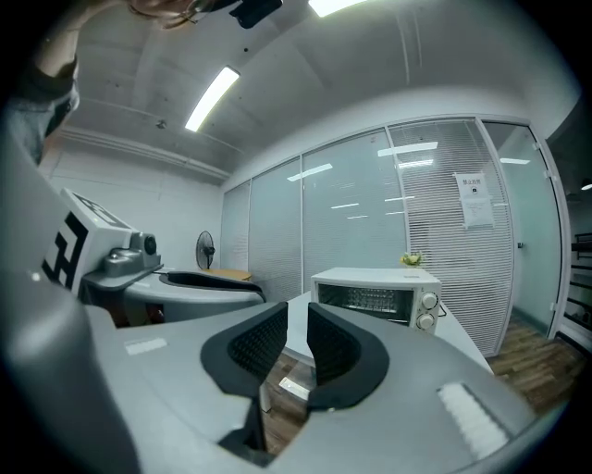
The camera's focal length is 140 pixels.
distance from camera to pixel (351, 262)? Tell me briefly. The camera is 1.33 meters from pixel (351, 262).
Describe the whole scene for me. A fisheye view looks past grey gripper jaws with black pads toward a white toaster oven on a white table. Behind it are glass partitions with blinds, a glass door and a fan in the corner. Long ceiling lights shine overhead, and the floor has a wood look.
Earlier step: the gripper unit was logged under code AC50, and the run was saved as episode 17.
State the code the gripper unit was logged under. The gripper unit was logged under code AC50.
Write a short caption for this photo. Gripper facing a toaster oven in an office
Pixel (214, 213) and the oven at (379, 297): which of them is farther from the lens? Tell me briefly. Pixel (214, 213) is further away.
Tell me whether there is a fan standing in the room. Yes, a fan is standing near the far corner of the room.
